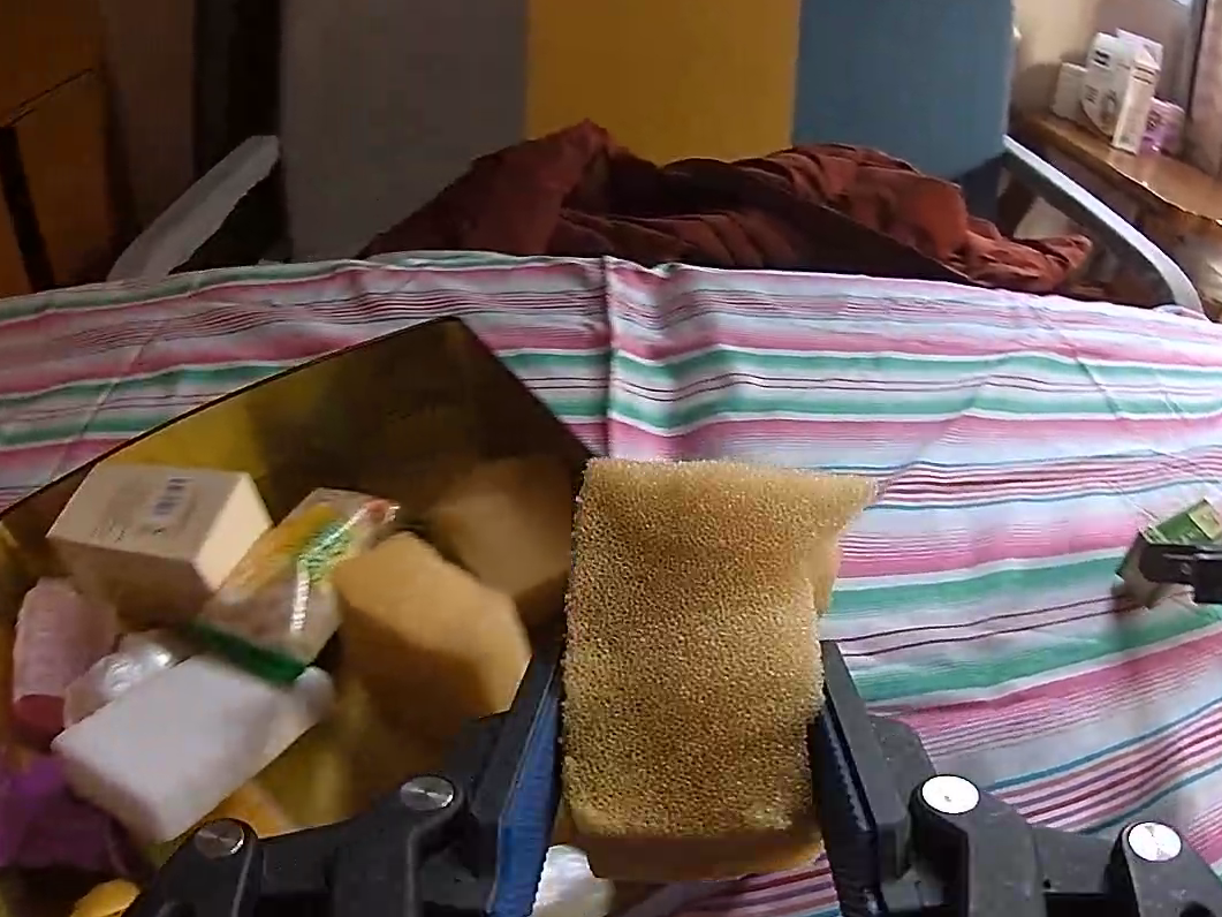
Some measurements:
Q: Measuring each object's horizontal distance from the right edge of the image, which is closer, the white foam block at (159,755) or the yellow sponge at (703,568)?
A: the yellow sponge
Q: Moving sideways, through which edge could the gold tray at (389,417) leave the frame only after the longer trip: right or left?
A: right
